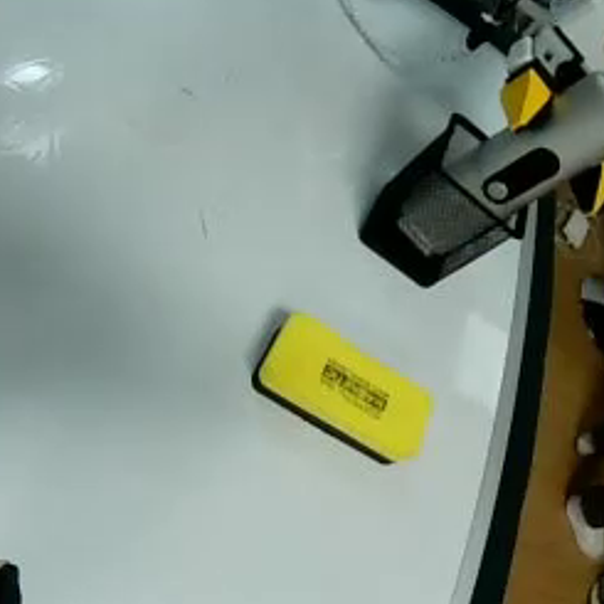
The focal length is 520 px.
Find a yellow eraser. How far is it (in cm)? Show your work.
Position in the image: (314, 373)
Edge pixels: (270, 345), (423, 435)
Span in the image = √((423 - 270)² + (435 - 345)²) = 178 px
True span ≈ 11.0 cm
Distance = focal length × true span / span in the image = 520 × 11.0 / 178 = 32.1 cm
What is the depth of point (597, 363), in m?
1.77
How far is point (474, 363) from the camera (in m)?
0.39
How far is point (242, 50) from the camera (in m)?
0.41
